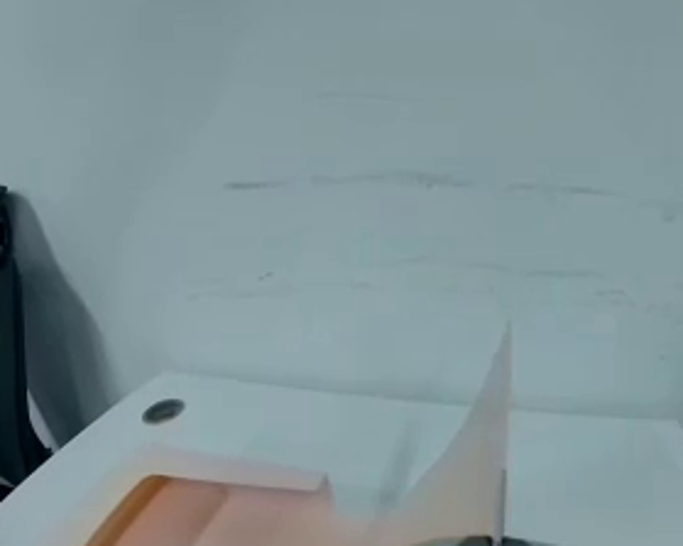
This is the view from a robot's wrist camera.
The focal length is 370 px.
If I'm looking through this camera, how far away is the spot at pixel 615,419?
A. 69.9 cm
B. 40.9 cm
B
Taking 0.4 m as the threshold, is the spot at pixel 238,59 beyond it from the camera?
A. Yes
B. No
A
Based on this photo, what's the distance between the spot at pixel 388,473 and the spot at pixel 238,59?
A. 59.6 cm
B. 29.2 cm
A
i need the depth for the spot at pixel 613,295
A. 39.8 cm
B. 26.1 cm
A
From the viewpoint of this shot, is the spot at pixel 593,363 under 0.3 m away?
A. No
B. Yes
A
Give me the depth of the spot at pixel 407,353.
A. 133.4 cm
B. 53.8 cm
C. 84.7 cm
B
